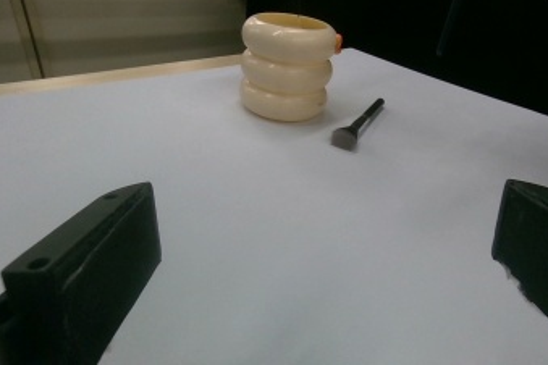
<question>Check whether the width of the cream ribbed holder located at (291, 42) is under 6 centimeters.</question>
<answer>no</answer>
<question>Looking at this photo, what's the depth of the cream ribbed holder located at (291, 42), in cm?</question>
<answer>The distance from the camera to the cream ribbed holder located at (291, 42) is 34 centimeters.</answer>
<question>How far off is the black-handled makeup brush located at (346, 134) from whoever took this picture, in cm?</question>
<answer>Along the camera's viewing axis, the black-handled makeup brush located at (346, 134) is 35 centimeters out.</answer>
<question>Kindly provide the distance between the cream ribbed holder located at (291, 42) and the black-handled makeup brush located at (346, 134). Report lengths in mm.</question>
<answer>Straight-line distance, the cream ribbed holder located at (291, 42) to the black-handled makeup brush located at (346, 134): 104 millimeters.</answer>
